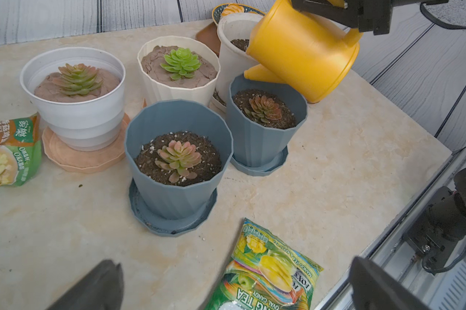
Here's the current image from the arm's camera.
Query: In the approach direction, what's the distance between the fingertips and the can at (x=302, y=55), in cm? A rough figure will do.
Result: 24 cm
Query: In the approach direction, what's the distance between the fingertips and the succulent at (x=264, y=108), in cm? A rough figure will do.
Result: 32 cm
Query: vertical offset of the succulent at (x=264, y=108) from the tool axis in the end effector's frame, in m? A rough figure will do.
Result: Down: 0.07 m
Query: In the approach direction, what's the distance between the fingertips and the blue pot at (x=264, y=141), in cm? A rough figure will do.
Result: 27 cm
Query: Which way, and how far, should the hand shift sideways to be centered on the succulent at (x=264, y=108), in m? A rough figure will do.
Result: Right: 0.06 m
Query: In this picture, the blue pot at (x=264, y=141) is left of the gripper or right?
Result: Right
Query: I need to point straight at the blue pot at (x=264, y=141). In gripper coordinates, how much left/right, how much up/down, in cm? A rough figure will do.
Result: Right: 6 cm / down: 11 cm
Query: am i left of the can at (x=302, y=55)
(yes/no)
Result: Yes
